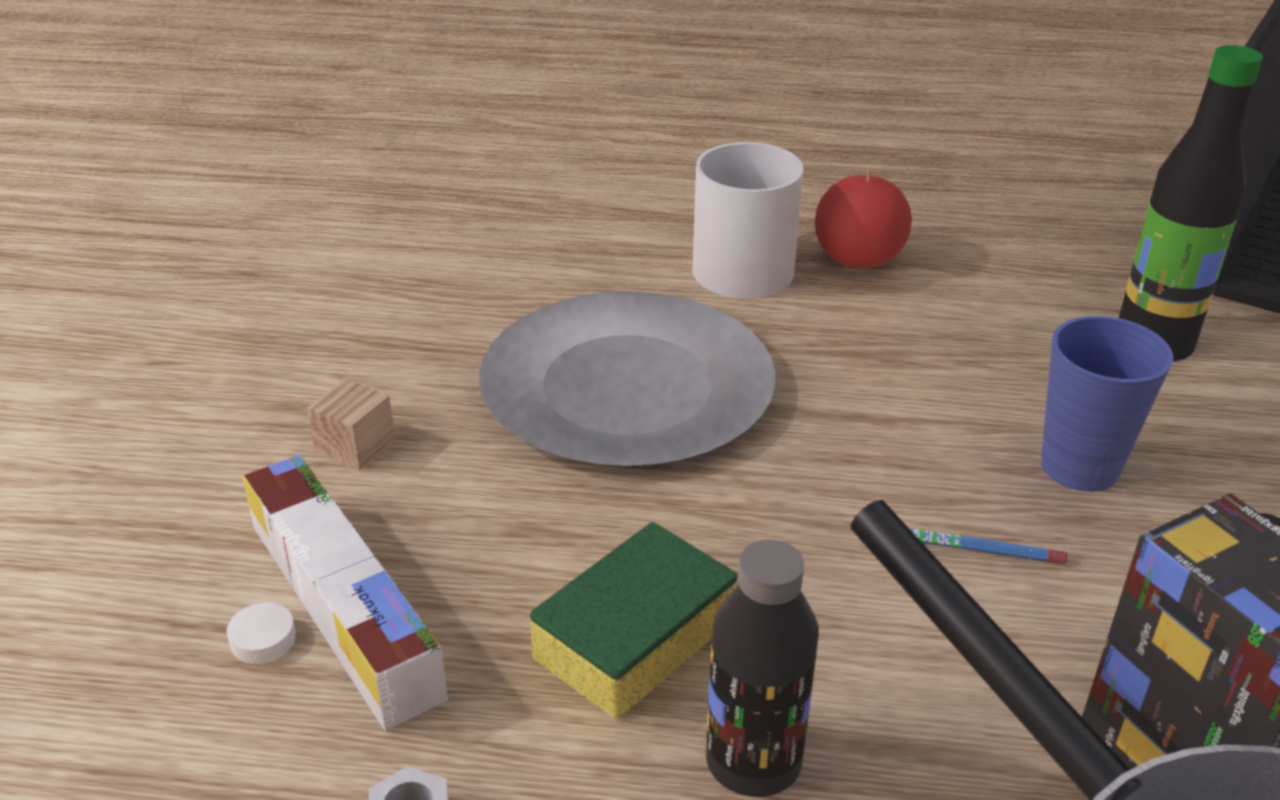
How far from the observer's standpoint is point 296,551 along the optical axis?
2.469 feet

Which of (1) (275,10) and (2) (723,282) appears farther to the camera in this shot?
(1) (275,10)

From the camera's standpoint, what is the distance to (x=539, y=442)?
2.897 ft

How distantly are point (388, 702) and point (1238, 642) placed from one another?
41.9 cm

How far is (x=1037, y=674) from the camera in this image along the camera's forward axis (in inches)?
22.79

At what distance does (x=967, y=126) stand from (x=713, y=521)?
0.65 m

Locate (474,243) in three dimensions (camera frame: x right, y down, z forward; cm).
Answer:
(-14.2, -13.5, 112.3)

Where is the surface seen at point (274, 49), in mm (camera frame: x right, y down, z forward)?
(-410, -393, 1463)

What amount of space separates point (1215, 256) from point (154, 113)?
3.296 ft

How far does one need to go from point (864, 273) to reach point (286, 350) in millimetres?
470

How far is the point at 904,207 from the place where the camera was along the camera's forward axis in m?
1.06

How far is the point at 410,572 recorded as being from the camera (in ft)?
2.63

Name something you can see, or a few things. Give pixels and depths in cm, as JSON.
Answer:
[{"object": "pencil", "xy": [991, 546], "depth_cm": 81.5}, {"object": "box", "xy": [347, 592], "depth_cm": 72.7}]

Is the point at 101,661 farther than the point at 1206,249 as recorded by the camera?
No

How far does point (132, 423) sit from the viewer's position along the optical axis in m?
0.92

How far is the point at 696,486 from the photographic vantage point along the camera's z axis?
0.87m

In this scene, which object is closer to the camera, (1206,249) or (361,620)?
(361,620)

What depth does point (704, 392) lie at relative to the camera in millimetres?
946
